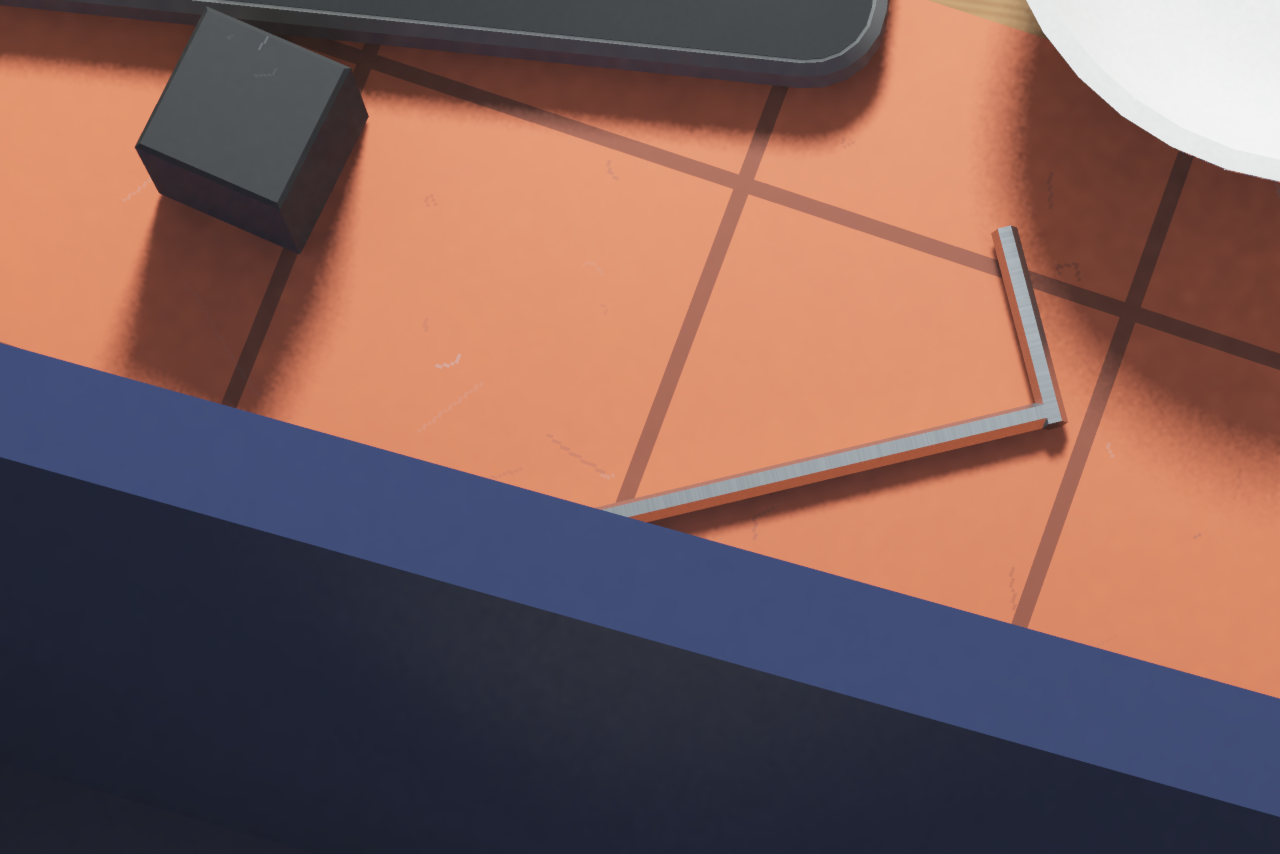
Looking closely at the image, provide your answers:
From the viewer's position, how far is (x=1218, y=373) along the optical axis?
0.648 metres

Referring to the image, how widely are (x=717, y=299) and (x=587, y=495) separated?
0.109ft

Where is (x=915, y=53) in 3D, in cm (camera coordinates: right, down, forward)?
(3.9, -5.3, 66.2)

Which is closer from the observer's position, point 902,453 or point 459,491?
point 459,491

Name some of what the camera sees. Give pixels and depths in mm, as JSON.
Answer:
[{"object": "hex key", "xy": [900, 445], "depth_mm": 645}]

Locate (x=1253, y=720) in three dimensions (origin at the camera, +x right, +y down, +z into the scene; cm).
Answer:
(5.4, 2.6, 41.3)

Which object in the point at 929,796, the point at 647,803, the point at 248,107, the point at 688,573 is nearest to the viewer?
the point at 688,573

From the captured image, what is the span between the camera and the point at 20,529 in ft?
1.508

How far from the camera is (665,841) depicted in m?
0.531

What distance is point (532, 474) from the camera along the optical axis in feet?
2.133

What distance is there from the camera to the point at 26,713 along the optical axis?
0.586 m

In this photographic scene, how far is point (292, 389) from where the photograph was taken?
0.655m

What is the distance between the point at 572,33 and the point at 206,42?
52 millimetres

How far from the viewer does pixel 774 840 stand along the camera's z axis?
507 millimetres

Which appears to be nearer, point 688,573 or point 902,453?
point 688,573

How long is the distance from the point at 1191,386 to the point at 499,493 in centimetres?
24.2

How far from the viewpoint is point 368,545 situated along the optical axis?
0.422 metres
